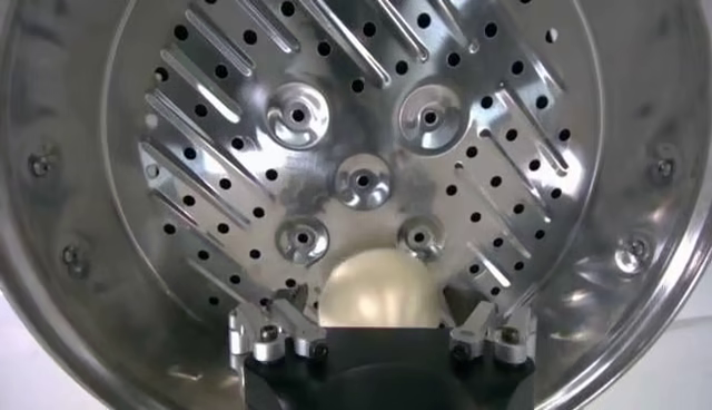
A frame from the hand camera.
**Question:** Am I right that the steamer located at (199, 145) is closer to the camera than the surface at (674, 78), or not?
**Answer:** no

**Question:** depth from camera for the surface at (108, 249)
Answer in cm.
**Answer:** 19.5 cm

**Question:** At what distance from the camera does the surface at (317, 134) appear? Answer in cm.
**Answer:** 20.2 cm

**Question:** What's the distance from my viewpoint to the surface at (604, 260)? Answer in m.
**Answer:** 0.204 m

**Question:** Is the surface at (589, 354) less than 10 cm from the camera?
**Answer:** no

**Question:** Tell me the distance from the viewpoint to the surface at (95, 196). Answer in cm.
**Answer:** 18.8 cm

